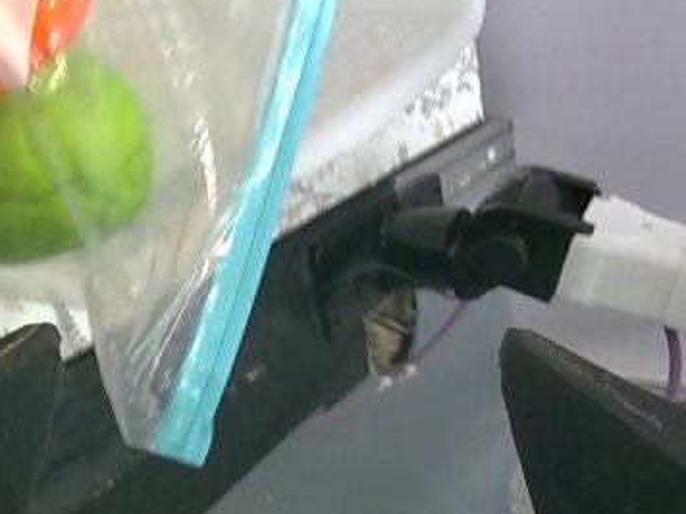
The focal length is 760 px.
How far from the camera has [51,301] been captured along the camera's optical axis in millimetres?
322

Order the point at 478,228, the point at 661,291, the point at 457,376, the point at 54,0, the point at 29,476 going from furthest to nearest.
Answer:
the point at 457,376, the point at 478,228, the point at 661,291, the point at 54,0, the point at 29,476

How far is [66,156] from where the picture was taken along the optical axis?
0.185m

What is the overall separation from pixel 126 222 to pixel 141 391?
4.7 centimetres

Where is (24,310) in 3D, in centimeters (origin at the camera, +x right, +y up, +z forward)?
(-13.5, -2.3, 31.1)

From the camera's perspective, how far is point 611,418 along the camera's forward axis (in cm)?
10.3

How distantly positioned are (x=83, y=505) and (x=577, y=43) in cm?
61.2

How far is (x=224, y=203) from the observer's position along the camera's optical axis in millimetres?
216

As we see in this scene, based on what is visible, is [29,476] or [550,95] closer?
[29,476]

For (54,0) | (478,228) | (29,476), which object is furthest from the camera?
(478,228)

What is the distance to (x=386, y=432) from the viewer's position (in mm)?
598

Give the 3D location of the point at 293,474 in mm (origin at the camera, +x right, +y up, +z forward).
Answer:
(-32, -141, 489)

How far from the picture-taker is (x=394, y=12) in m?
0.466

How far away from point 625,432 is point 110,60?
0.532ft

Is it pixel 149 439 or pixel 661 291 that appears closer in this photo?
pixel 149 439

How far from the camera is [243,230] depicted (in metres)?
0.216

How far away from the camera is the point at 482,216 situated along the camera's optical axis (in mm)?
497

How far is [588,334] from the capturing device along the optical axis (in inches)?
32.46

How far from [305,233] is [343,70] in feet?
0.416

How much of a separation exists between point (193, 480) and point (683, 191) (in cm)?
55.7

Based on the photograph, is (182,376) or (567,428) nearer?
(567,428)

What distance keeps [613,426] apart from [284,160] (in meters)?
0.143

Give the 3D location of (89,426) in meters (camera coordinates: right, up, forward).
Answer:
(-0.118, -0.079, 0.344)
